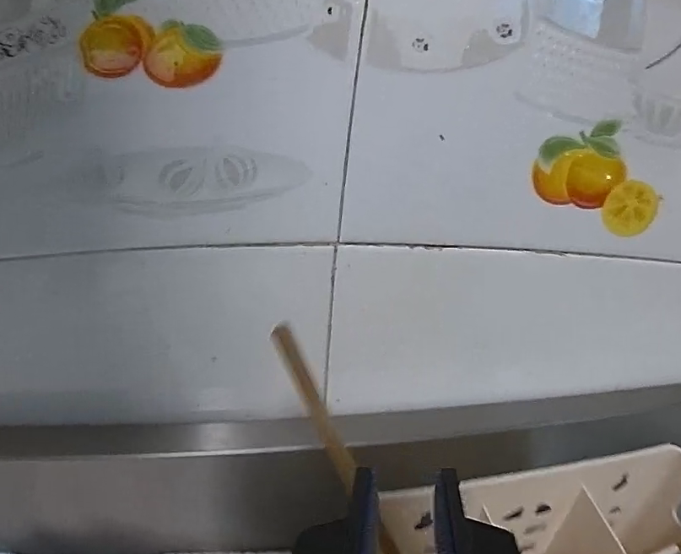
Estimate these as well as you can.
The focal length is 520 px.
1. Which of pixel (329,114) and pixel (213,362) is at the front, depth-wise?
Comparing how far pixel (329,114) and pixel (213,362) are from the camera, the nearer is pixel (329,114).
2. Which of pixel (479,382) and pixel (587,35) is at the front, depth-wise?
Comparing how far pixel (479,382) and pixel (587,35) are from the camera, the nearer is pixel (587,35).
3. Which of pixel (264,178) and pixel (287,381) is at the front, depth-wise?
Comparing how far pixel (264,178) and pixel (287,381) are from the camera, the nearer is pixel (264,178).
